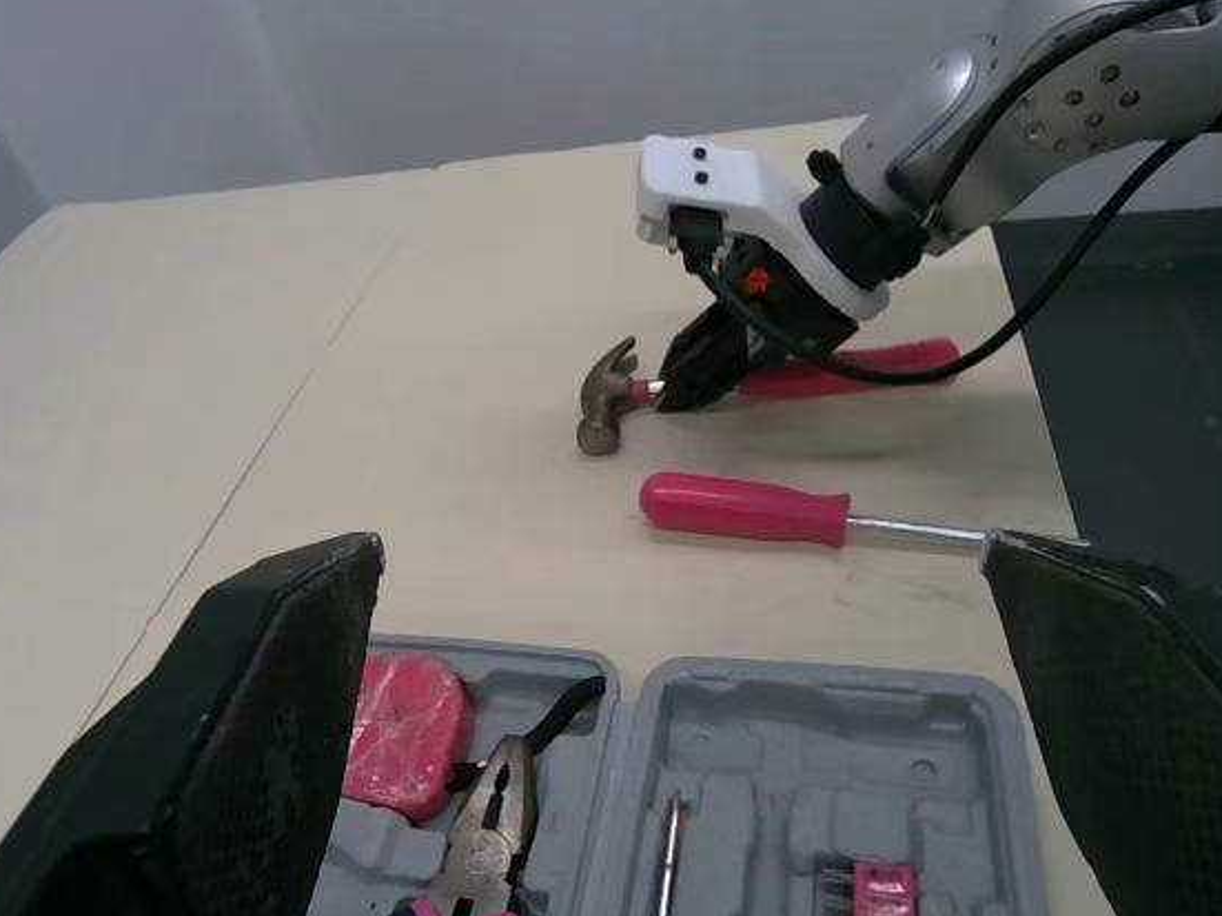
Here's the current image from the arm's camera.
Q1. What's the end-to-end length of the pink handle at (679, 502)? (in metres) A rough figure will do. Number only.
A1. 0.08

Q2. will need to grip the pink handle at (679, 502), how wide is it
(in metres) A rough figure will do. Number only.
A2. 0.02

